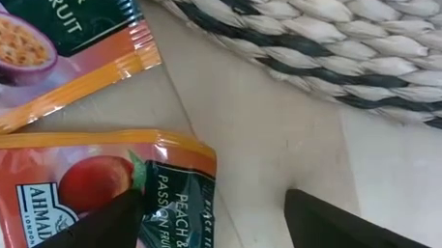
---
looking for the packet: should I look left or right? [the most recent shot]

left

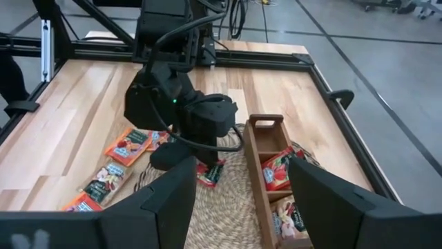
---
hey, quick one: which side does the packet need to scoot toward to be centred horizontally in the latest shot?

right

